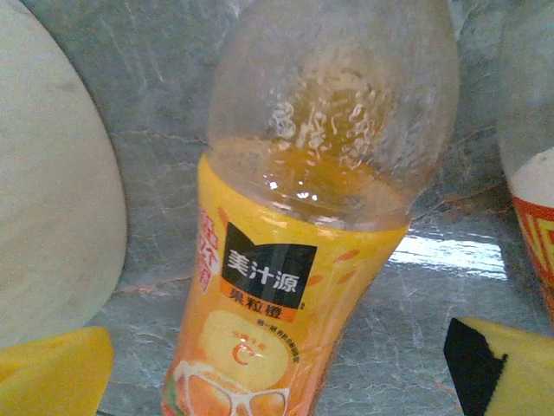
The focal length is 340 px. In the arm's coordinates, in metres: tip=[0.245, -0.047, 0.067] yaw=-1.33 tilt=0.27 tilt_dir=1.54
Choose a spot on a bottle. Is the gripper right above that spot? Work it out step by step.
Bottle: at (291, 283)
Spot straight below the gripper: (277, 335)
Error right in the picture ≈ 0.005 m
Error up in the picture ≈ 0.018 m
Picture right, in the arm's axes = (cos(yaw), sin(yaw)) = (cos(-1.33), sin(-1.33)) = (0.238, -0.971)
Picture up, in the arm's axes = (-sin(yaw), cos(yaw)) = (0.971, 0.238)
Move = error right * picture right + error up * picture up = 0.005 * (0.238, -0.971) + 0.018 * (0.971, 0.238) = (0.019, -0.001) m
Goal = tip + move = (0.245, -0.047) + (0.019, -0.001) = (0.264, -0.048) m
Distance to move = sqrt(0.019^2 + (-0.001)^2) = 0.019 m
Lined up (within 0.02 m)? 0.019 < 0.02, so yes
